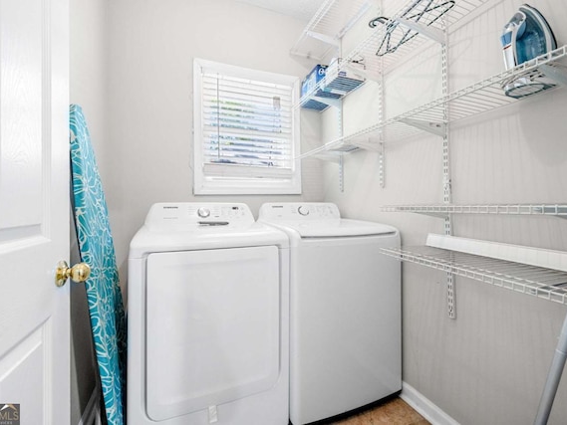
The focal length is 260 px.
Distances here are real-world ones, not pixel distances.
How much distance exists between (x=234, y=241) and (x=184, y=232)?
1.04 feet

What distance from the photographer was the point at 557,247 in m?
0.96

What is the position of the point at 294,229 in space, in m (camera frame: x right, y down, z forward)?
(0.06, 0.09, 1.43)

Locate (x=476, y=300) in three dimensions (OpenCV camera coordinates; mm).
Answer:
(881, 401, 1219)

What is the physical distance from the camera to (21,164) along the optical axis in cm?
53

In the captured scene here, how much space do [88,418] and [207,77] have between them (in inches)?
90.2

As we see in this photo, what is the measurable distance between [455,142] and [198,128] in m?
1.69

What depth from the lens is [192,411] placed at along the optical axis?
1159 mm

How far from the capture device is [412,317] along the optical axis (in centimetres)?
155

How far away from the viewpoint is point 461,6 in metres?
1.23

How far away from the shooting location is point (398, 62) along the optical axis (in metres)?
1.64

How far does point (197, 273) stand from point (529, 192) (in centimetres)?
138

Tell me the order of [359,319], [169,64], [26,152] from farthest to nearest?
1. [169,64]
2. [359,319]
3. [26,152]

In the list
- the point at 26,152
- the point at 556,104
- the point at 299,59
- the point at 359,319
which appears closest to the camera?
the point at 26,152

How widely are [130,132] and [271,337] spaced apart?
1663mm

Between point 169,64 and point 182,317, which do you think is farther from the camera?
point 169,64

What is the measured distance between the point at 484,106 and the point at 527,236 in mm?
584

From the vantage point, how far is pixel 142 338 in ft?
3.51

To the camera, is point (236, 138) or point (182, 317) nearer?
point (182, 317)

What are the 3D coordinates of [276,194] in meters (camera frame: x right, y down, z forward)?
(-0.07, -0.16, 2.27)

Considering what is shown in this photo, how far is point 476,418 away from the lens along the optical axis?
1.22 m

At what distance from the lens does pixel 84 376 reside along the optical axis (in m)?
1.23
